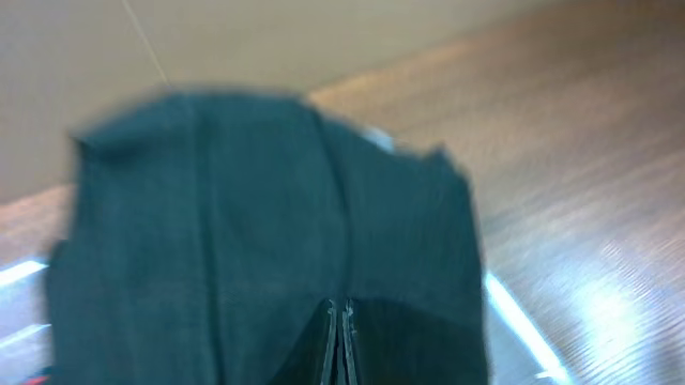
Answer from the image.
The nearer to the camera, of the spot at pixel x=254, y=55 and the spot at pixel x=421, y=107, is the spot at pixel x=254, y=55.
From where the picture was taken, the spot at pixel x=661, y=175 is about 31.7 centimeters away.
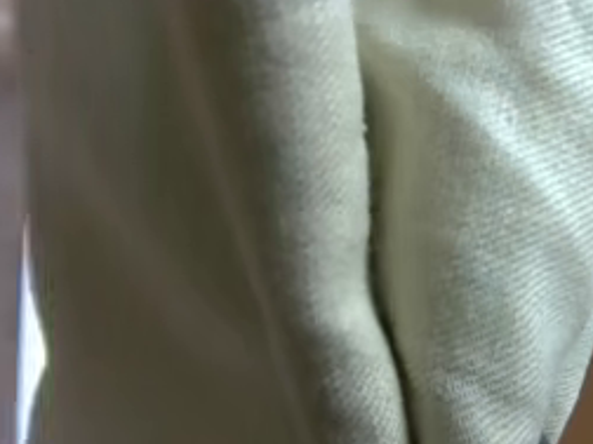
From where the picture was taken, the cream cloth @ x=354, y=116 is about 8.3 centimeters away.
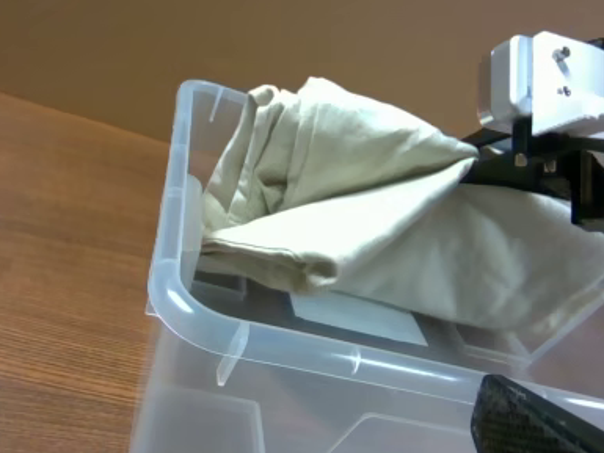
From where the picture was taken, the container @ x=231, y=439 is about 21.1 centimeters away.
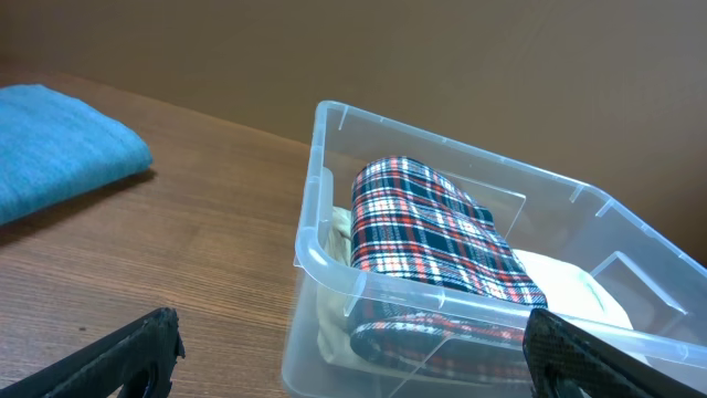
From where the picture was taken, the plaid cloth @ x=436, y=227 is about 31.1 centimeters away.
